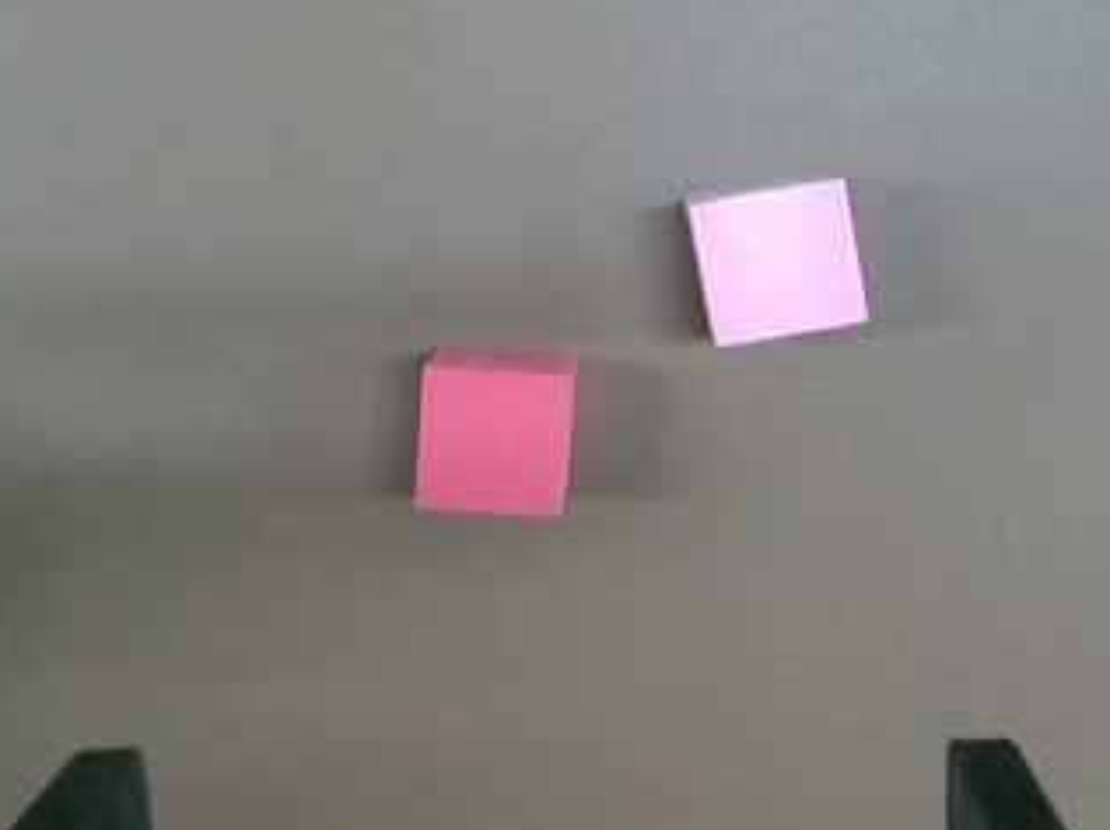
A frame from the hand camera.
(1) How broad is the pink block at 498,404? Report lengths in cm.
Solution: 6.0
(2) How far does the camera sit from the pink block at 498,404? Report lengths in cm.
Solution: 55.1
